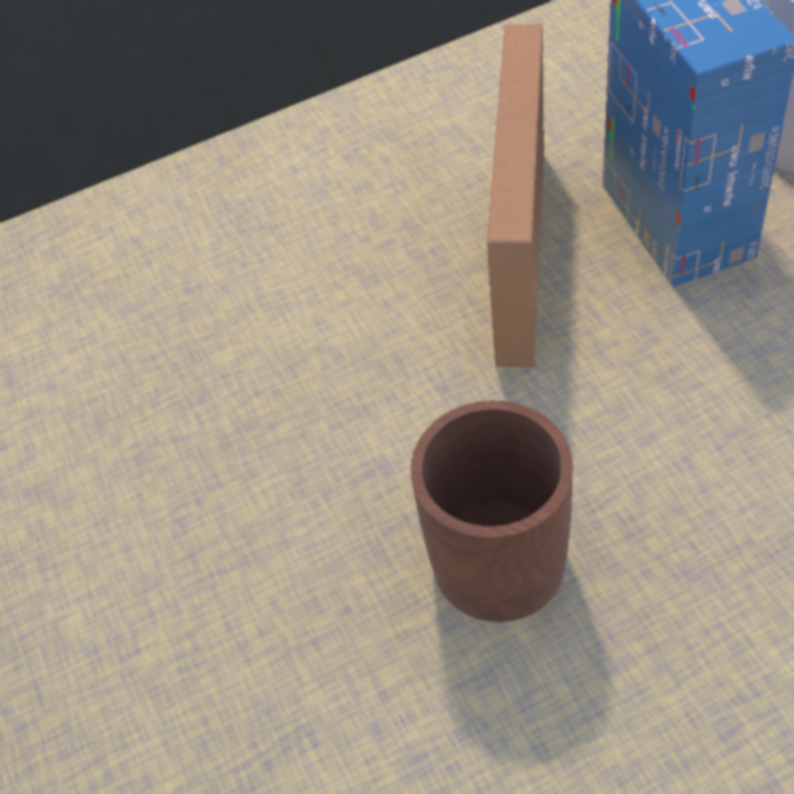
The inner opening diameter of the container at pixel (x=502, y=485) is 5.6 cm.
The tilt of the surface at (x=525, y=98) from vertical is 90 deg.
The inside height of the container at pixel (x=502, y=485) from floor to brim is 7.1 cm.
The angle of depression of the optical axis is 53 deg.
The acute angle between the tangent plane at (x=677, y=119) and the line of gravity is 0 deg.
